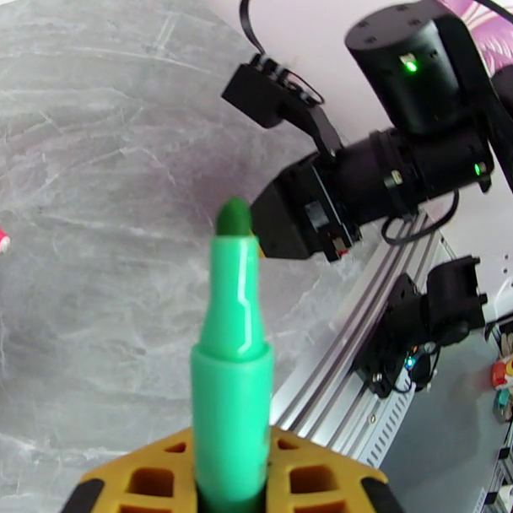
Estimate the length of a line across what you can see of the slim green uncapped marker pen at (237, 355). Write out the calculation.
Real size ≈ 1.4 cm
Edges: (191, 355), (272, 355)
Apparent size = 272 − 191 = 81 px
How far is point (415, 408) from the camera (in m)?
0.41
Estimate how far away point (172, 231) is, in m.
0.34
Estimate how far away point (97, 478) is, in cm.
6.1
